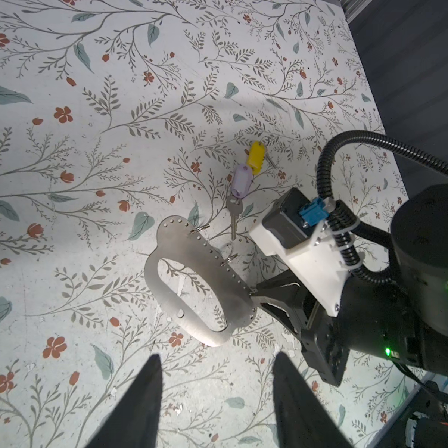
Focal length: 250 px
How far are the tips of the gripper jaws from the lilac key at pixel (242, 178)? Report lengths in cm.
roughly 25.9 centimeters
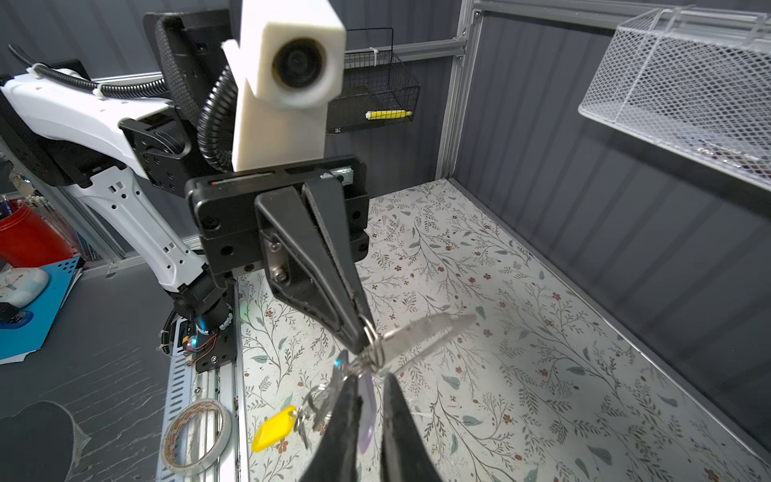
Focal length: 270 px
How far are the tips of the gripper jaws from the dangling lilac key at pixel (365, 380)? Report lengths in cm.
roughly 0.5 centimeters
